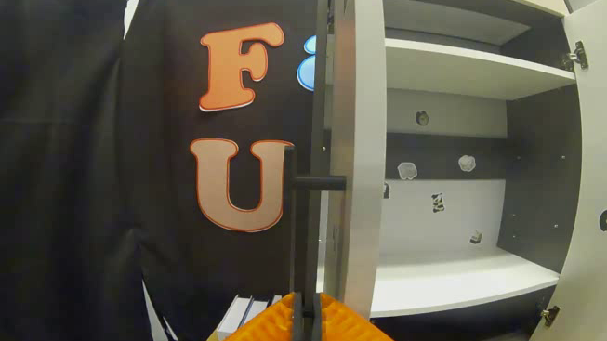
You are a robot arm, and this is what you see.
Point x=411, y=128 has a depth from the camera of 27.1 centimetres.
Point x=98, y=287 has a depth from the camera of 34.0 centimetres.
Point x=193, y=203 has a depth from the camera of 39.0 centimetres.
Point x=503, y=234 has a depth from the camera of 26.7 centimetres.
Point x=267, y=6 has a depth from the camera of 35.5 centimetres.
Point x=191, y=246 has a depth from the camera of 39.8 centimetres.
